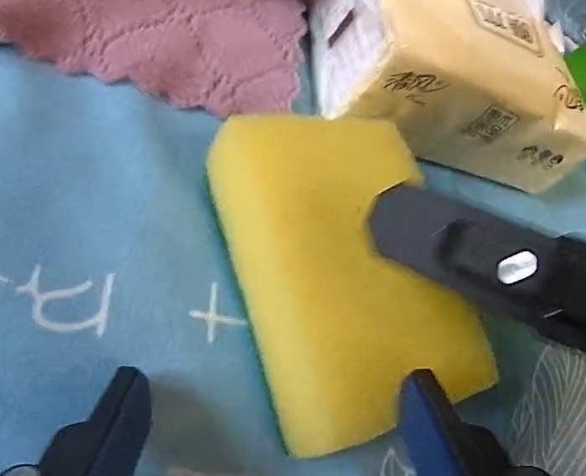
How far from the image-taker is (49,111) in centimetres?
14.2

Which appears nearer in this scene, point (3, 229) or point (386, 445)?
point (3, 229)

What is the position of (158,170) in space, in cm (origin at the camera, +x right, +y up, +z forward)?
(-4.0, 2.0, 15.1)

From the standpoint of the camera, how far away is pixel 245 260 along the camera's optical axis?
0.13 m

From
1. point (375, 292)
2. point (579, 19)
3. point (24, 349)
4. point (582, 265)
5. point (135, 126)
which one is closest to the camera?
point (582, 265)

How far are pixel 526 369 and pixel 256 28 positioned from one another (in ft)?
0.55

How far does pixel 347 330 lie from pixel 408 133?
9.5cm

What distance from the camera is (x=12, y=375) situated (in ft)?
0.35

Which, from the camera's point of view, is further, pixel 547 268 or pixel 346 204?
pixel 346 204

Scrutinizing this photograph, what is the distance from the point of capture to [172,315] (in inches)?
5.24

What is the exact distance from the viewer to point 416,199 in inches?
4.43

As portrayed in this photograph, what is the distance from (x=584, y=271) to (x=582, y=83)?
12.15 inches

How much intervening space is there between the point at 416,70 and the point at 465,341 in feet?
0.29

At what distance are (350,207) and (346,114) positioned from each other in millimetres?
53

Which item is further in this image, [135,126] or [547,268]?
[135,126]

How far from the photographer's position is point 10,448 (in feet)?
0.32

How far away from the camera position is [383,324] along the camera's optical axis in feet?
0.42

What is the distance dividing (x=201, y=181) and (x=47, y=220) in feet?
0.16

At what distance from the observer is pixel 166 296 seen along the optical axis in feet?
0.44

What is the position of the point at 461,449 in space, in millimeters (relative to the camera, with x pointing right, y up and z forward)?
(30, -38, 84)

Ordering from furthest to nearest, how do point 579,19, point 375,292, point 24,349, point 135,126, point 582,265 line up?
1. point 579,19
2. point 135,126
3. point 375,292
4. point 24,349
5. point 582,265

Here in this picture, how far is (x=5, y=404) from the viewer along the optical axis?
0.10m

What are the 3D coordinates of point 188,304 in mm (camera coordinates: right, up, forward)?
(-28, -18, 137)
